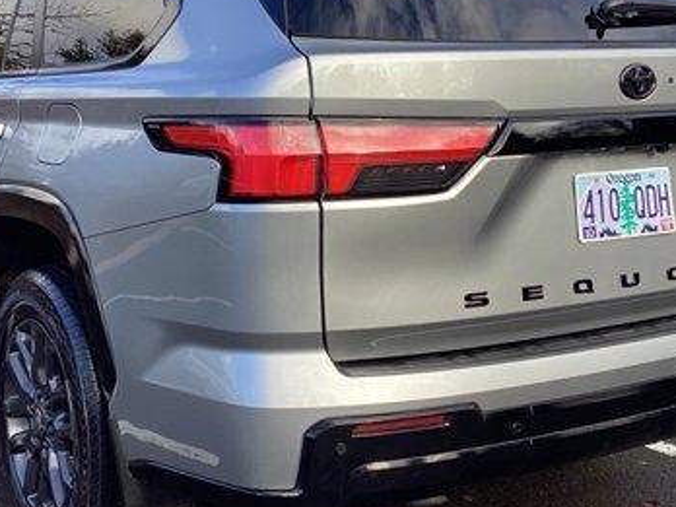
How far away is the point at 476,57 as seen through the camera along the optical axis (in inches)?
97.3

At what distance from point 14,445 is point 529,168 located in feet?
6.06

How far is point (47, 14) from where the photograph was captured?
10.9ft

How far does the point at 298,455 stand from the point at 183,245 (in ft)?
1.70

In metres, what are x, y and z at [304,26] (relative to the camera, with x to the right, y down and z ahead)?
(-0.07, -0.50, 2.44)

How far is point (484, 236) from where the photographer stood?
2503mm

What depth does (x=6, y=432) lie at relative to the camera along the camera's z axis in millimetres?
3448

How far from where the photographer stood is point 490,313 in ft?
8.34

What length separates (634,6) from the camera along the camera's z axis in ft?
9.19

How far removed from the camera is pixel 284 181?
7.62 ft

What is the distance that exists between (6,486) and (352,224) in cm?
183

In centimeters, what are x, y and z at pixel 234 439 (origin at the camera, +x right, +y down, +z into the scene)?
(-22, 40, 242)

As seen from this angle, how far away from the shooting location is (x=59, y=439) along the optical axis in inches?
125

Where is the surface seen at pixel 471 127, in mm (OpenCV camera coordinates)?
(290, -276, 2448)

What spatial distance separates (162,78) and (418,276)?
2.53ft

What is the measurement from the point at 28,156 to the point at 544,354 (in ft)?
4.90

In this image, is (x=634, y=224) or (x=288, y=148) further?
(x=634, y=224)

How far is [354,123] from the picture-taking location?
235 cm

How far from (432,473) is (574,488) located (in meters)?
1.49
